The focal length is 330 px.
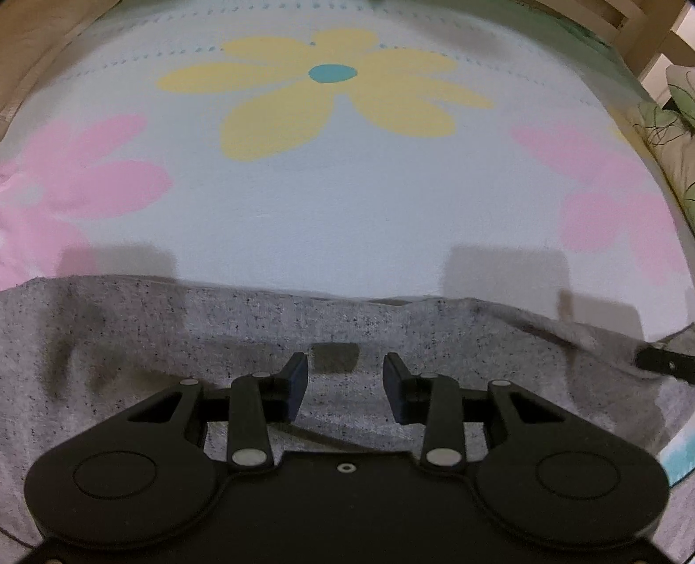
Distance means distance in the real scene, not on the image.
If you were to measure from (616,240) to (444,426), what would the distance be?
0.369m

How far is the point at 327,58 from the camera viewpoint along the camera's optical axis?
12.81 inches

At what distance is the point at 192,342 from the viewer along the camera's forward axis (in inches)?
6.38

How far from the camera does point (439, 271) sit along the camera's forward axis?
22.8 centimetres

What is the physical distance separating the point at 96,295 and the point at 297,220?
0.482 ft

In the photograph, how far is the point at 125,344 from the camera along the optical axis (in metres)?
0.159

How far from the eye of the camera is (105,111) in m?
0.249

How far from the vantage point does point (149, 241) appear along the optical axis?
7.95 inches

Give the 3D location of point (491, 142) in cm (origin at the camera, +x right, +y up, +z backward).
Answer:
(15.1, 14.9, -30.6)

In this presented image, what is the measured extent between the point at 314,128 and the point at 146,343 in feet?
0.715

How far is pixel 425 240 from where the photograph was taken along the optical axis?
0.237 metres

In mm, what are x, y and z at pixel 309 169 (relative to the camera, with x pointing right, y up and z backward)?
(-30, 88, -248)

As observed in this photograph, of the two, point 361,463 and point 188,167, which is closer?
point 361,463

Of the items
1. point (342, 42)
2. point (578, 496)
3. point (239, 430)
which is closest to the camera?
point (578, 496)

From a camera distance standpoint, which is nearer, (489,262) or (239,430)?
(239,430)

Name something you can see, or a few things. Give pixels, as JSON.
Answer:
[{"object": "grey speckled pants", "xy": [301, 314]}]

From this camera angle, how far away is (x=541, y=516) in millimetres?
39

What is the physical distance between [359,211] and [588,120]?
19.74 inches
